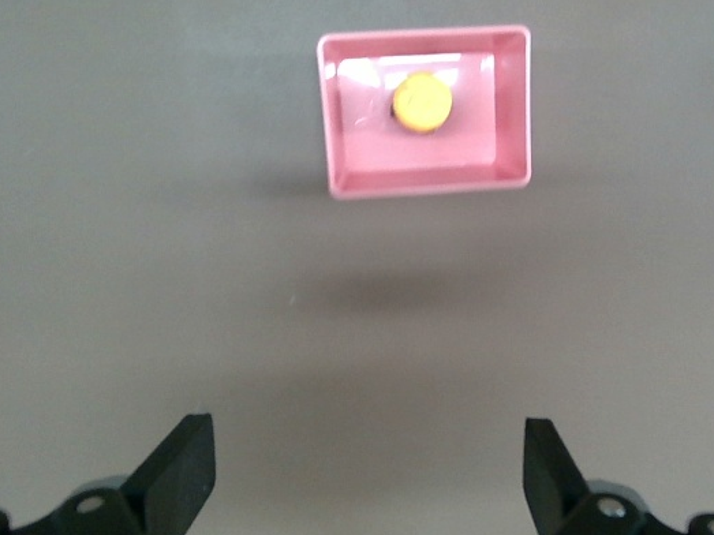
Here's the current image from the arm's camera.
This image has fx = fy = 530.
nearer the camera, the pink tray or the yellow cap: The yellow cap.
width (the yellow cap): 39 millimeters.
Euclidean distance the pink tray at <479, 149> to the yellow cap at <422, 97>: 104 millimeters.
